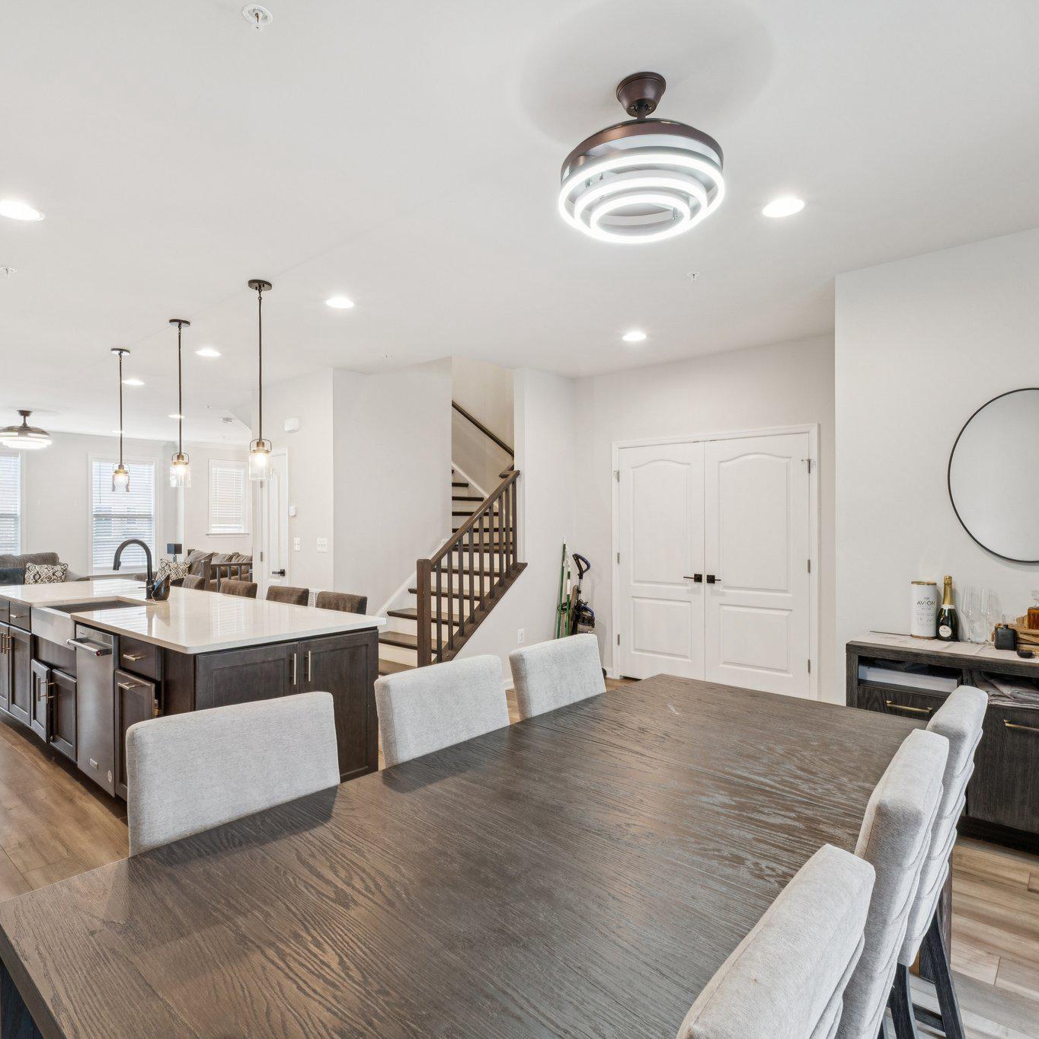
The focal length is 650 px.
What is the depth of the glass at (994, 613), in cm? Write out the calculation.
Endpoints: (986, 588), (995, 629)
Actual span ≈ 19.7 cm
Span in the image = √((995 − 986)² + (629 − 588)²) = 42 px
Distance from the camera = focal length × actual span ÷ span in the image = 650 × 19.7 ÷ 42 = 304.9 cm
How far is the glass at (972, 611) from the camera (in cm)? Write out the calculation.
Endpoints: (969, 586), (976, 643)
Actual span ≈ 27.0 cm
Span in the image = √((976 − 969)² + (643 − 586)²) = 57 px
Distance from the camera = focal length × actual span ÷ span in the image = 650 × 27.0 ÷ 57 = 307.9 cm
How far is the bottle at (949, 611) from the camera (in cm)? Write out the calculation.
Endpoints: (948, 575), (948, 640)
Actual span ≈ 32.1 cm
Span in the image = 640 − 575 = 65 px
Distance from the camera = focal length × actual span ÷ span in the image = 650 × 32.1 ÷ 65 = 321.0 cm
